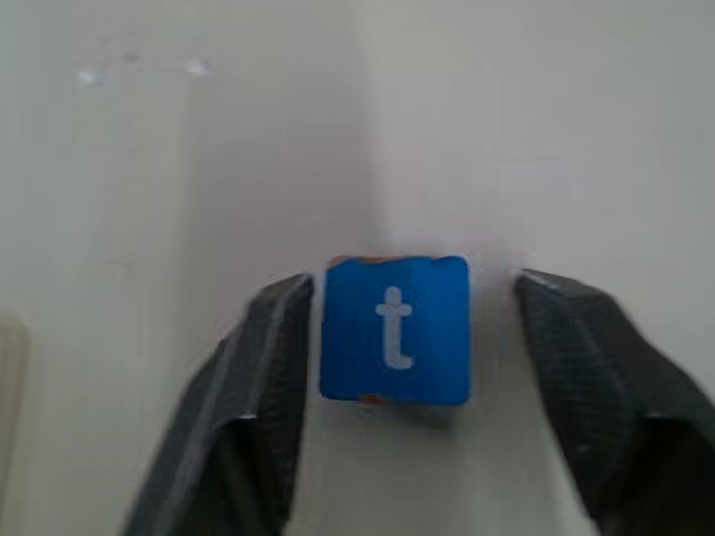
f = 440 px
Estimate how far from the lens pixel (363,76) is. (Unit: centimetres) 13.1 centimetres
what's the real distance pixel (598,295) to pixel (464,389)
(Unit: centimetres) 3.0 centimetres
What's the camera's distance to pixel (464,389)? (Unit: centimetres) 8.7 centimetres
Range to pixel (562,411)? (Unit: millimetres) 77 millimetres
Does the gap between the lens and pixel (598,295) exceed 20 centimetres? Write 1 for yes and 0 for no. 0
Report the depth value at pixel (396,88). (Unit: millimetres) 129 millimetres
